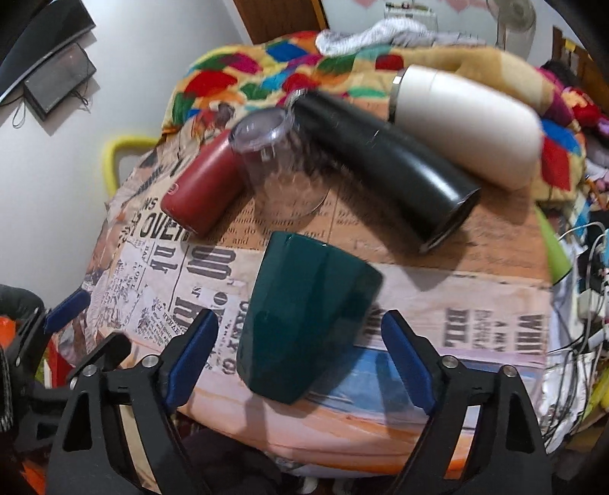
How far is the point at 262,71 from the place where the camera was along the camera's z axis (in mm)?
631

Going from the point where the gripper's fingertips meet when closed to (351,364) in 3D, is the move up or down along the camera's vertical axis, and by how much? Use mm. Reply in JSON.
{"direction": "down", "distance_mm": 40}

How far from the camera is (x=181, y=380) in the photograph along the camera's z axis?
0.068m

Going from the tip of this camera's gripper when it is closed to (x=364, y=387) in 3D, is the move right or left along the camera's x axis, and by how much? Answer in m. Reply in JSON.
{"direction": "right", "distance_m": 0.044}

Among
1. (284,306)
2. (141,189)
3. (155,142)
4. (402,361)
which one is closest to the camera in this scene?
(402,361)

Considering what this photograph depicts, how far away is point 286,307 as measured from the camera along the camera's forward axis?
0.110 m

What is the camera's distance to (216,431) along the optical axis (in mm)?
152

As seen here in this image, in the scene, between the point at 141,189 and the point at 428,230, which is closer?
the point at 428,230

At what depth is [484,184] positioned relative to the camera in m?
0.163

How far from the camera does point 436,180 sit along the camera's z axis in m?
0.117

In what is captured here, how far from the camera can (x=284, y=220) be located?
8.41 inches

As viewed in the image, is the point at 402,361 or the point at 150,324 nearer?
the point at 402,361

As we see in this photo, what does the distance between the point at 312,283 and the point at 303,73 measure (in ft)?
2.120

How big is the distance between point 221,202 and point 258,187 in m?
0.052

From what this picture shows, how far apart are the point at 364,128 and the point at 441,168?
0.212ft

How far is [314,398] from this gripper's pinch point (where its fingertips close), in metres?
0.068

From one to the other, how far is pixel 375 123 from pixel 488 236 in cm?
12.9

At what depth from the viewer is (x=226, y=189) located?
8.35 inches

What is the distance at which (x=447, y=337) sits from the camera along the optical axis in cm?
13.1

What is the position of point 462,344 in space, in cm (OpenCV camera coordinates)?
(11.5, 6.4, 12.4)

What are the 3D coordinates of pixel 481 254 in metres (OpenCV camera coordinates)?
(0.145, 0.002, 0.143)

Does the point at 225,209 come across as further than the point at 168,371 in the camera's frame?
Yes

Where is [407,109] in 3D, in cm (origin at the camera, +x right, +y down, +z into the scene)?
(9.1, -11.7, 15.2)

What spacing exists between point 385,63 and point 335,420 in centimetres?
72.1

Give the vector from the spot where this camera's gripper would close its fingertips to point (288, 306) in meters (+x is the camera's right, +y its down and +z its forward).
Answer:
(-0.005, -0.011, -0.019)

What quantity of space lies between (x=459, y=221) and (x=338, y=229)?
0.324ft

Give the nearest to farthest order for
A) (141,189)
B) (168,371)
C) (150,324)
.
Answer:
(168,371), (150,324), (141,189)
